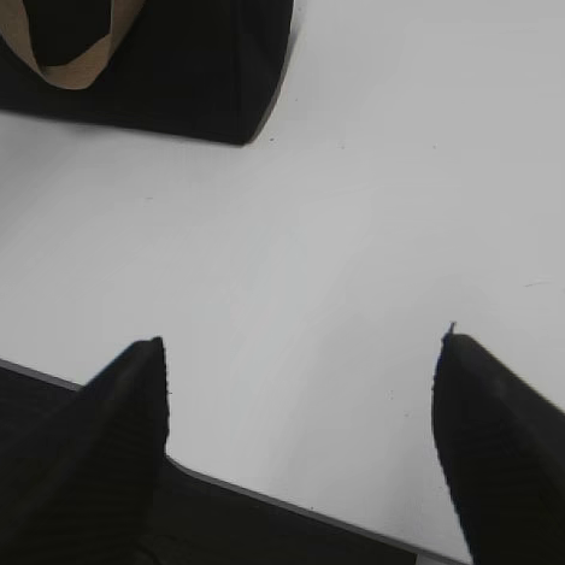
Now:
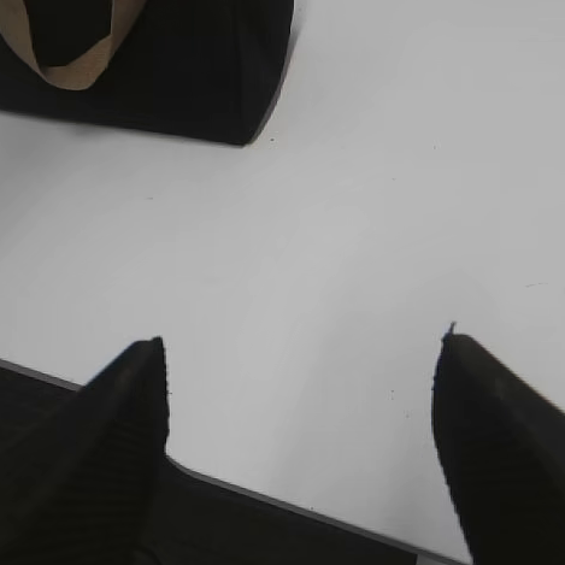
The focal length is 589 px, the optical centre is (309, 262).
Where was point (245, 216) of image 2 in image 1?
[244, 216]
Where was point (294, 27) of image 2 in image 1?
[293, 26]
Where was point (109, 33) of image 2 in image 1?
[108, 32]
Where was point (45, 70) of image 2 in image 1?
[44, 70]
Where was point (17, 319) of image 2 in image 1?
[16, 319]
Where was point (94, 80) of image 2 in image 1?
[93, 79]
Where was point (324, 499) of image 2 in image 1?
[324, 499]
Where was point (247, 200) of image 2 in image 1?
[247, 200]
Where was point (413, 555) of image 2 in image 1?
[413, 555]
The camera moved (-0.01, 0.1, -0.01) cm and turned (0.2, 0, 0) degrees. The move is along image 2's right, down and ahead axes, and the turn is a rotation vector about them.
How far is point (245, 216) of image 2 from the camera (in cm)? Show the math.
Same point in image 1: (244, 216)
Lens distortion: small
Without the rotation = (244, 216) rotated by (-0.2, 0, 0) degrees = (244, 218)
Shift in y = 218 − 216 = 2 px, too small to triangulate
Depth by eye ≈ 40.5 cm
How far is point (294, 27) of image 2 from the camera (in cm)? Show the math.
Same point in image 1: (293, 26)
Lens distortion: small
Without the rotation = (293, 26) rotated by (-0.2, 0, 0) degrees = (293, 28)
Shift in x = 293 − 294 = -1 px, too small to triangulate
Depth by eye ≈ 52.0 cm
